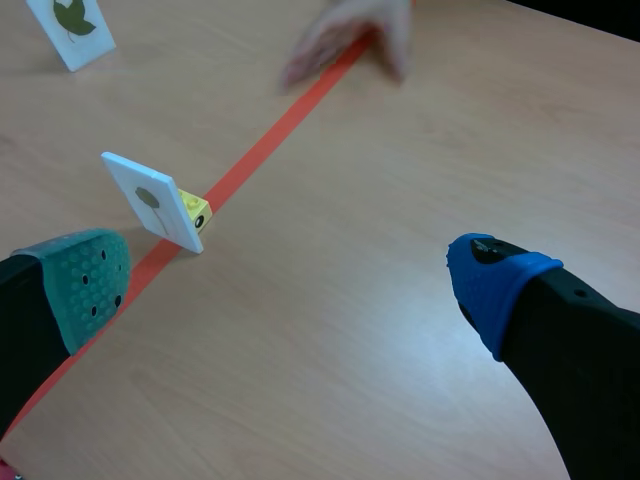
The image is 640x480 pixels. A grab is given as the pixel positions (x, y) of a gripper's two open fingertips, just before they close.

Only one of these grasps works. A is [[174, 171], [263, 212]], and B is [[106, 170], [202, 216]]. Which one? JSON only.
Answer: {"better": "B", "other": "misses"}

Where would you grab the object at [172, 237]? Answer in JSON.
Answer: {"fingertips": [[128, 225], [170, 167]]}

